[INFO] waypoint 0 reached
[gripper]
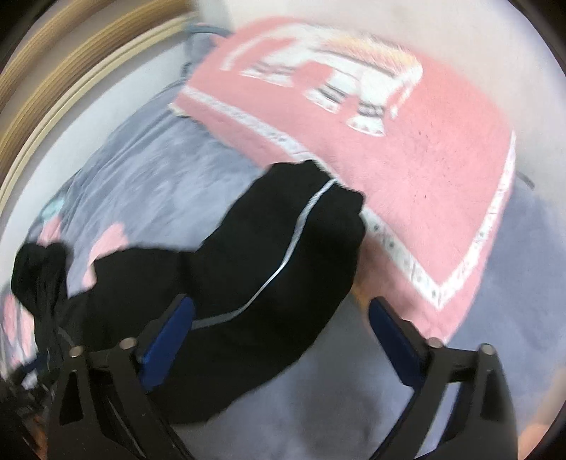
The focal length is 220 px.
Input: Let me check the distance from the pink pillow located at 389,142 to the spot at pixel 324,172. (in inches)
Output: 3.0 inches
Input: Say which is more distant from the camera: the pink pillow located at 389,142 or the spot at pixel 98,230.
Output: the spot at pixel 98,230
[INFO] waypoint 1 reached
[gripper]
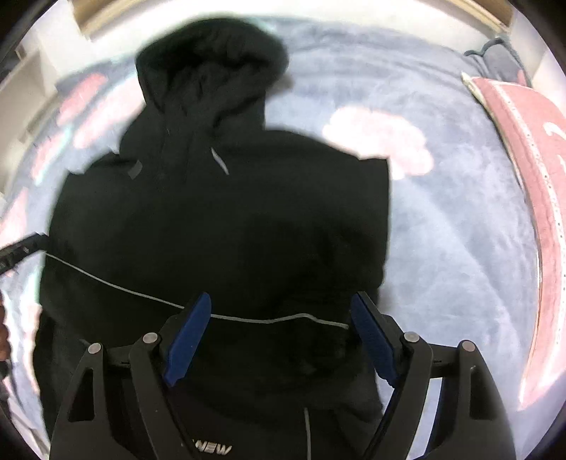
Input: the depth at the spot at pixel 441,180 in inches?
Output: 9.0 inches
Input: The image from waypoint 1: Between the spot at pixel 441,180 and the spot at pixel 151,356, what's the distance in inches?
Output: 13.0 inches
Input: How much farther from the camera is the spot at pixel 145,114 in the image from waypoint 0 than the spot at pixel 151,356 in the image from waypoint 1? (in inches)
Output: 17.1 inches
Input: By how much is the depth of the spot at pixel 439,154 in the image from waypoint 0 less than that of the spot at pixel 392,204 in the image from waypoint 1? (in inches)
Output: 2.2 inches
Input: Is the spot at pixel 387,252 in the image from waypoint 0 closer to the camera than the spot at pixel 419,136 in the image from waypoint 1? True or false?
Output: true
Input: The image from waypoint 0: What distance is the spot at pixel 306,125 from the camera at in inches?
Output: 9.1 inches
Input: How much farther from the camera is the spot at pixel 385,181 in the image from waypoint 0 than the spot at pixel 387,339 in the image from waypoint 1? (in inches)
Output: 4.8 inches
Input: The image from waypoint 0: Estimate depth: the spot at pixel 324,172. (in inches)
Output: 8.3 inches
